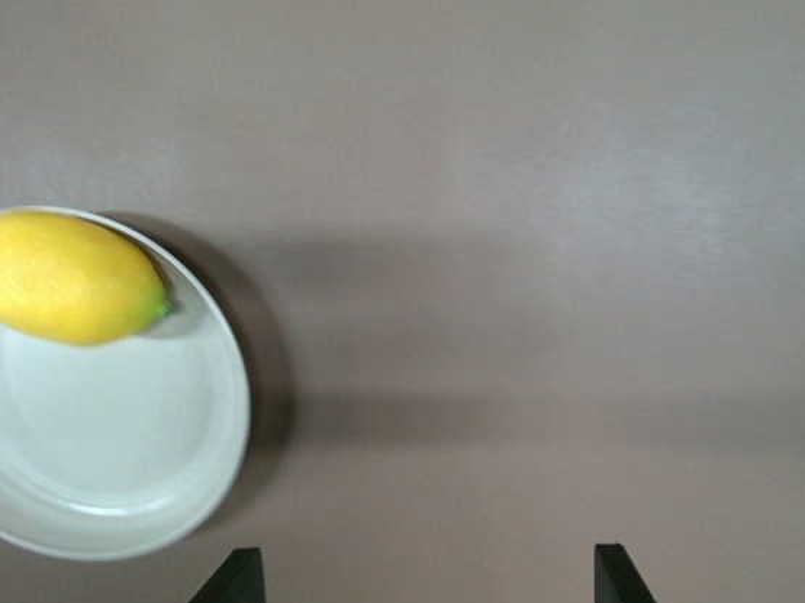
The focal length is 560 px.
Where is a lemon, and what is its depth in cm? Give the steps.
Pixel: (73, 279)
Endpoints: (84, 221), (84, 345)
Size in the image = 345 - 221 = 124 px
Actual size ≈ 6.3 cm
Distance = focal length * actual size / size in the image = 560 * 6.3 / 124 = 28.5 cm
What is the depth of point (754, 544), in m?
0.351
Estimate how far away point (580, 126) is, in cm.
30.1
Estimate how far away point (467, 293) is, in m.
0.322
